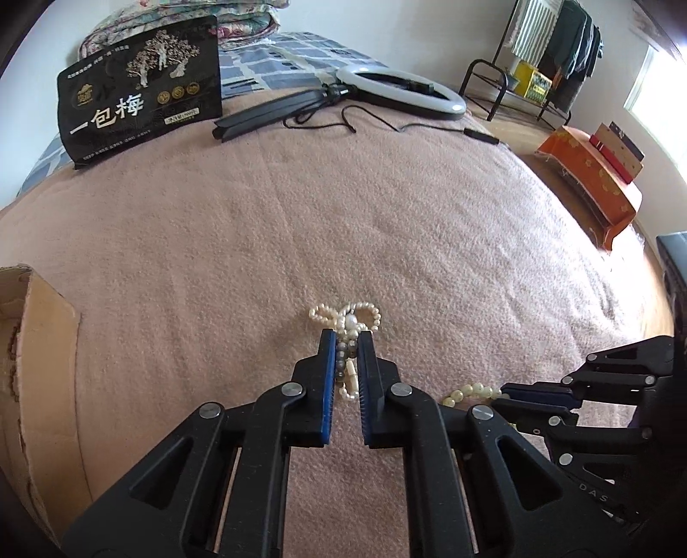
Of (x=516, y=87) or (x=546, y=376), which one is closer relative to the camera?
(x=546, y=376)

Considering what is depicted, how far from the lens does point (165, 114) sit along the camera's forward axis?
230mm

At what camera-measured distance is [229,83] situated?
39.6cm

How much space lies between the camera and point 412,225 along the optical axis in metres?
0.214

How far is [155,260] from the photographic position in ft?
0.530

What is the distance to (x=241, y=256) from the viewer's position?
176 millimetres

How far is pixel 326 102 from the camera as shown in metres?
0.315

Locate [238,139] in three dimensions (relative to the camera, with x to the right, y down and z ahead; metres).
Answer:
(-0.118, -0.147, 0.254)

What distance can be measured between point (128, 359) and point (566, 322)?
362 mm

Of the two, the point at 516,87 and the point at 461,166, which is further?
the point at 516,87

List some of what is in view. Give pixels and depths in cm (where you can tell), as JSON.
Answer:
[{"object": "bracelet", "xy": [472, 391]}, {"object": "folded black stand", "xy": [275, 111], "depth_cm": 26.9}, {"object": "open brown cardboard box", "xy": [38, 378]}, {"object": "pink fleece blanket", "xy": [386, 240], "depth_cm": 20.1}]

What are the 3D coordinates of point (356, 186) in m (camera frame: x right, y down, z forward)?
(0.011, -0.076, 0.232)

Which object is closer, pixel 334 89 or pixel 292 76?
pixel 334 89

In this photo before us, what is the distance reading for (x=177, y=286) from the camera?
0.155 meters

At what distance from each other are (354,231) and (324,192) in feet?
0.161

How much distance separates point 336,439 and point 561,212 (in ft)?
1.346

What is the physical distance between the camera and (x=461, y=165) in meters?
0.290

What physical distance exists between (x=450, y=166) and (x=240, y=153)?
23.9 centimetres
